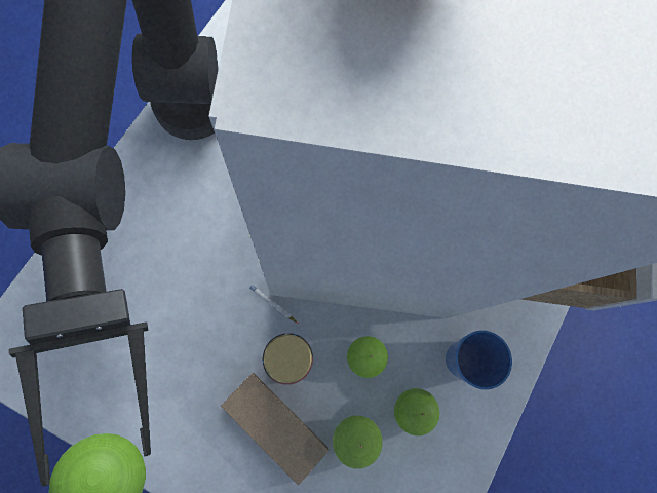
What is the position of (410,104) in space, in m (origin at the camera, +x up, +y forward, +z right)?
(0.066, 0.233, 0.038)

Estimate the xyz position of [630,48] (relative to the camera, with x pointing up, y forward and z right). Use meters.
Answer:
(0.099, 0.249, 0.152)

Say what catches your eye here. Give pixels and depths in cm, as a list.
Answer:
- jar (287, 358): 66.0 cm
- cup (480, 359): 78.9 cm
- box (275, 428): 72.2 cm
- pen (272, 303): 78.6 cm

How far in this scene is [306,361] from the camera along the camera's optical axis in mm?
661

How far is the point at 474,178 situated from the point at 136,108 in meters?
1.57

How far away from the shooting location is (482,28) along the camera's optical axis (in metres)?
0.24

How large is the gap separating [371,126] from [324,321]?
1.935 ft

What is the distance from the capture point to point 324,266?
19.91 inches

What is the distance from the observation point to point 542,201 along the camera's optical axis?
0.26 meters

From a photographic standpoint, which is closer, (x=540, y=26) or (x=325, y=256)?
(x=540, y=26)

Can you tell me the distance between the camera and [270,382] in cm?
76.7

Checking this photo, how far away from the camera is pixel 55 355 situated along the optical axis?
755mm

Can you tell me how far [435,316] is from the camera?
0.81 m

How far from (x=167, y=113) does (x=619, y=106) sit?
712 mm

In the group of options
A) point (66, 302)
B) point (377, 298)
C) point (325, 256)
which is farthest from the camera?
point (377, 298)

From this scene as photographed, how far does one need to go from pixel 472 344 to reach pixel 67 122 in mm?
630

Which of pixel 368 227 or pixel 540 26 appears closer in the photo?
pixel 540 26

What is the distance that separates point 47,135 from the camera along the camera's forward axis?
517 mm
